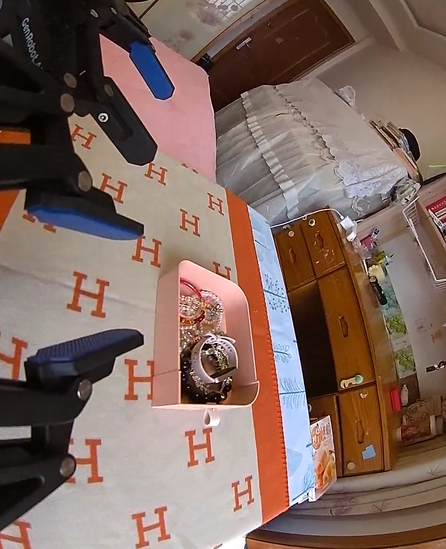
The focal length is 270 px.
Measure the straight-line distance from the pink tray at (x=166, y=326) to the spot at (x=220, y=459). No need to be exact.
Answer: about 0.19 metres
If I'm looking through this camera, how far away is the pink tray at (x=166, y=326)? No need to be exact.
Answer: about 0.30 metres
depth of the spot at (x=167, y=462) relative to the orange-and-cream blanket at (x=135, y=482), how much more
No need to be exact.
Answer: about 0.04 metres
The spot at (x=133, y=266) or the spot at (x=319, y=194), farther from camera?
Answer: the spot at (x=319, y=194)
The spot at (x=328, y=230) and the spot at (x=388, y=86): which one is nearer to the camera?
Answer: the spot at (x=328, y=230)
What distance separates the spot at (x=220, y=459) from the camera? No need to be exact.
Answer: about 0.29 metres
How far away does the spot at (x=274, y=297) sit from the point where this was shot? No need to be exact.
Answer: about 0.57 metres
